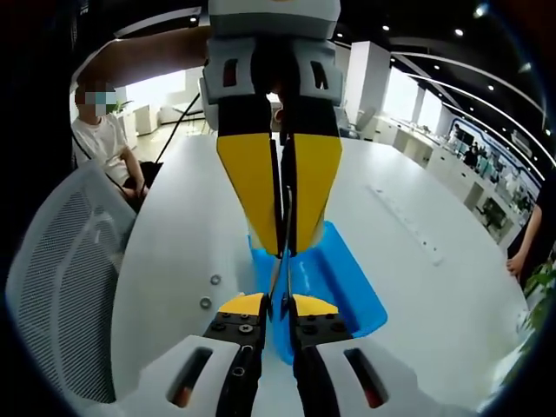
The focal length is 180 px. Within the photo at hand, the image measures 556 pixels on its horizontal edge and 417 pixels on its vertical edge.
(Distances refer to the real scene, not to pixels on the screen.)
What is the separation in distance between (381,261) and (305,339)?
0.274m

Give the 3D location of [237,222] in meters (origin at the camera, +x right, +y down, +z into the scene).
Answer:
(-0.074, 0.018, 0.316)

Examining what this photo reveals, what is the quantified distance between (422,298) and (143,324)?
41.8cm

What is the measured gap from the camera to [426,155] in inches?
91.48

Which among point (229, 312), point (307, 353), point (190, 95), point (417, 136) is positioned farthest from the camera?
point (190, 95)

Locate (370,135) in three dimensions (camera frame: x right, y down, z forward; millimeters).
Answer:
(1935, -1657, 3334)

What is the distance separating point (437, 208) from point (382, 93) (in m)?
4.307

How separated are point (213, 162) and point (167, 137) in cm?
330.5

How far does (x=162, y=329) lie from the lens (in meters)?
0.156

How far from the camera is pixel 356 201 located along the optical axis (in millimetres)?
410

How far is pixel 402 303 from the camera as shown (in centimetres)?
21.2

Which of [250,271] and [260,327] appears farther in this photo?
[250,271]

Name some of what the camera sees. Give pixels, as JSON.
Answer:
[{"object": "tweezers", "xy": [285, 254]}]

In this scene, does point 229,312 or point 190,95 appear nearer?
point 229,312

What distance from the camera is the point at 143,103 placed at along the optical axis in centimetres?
276.7

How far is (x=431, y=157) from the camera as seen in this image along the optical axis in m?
1.810

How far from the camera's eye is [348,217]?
36.0cm

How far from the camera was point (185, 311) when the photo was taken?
183 mm
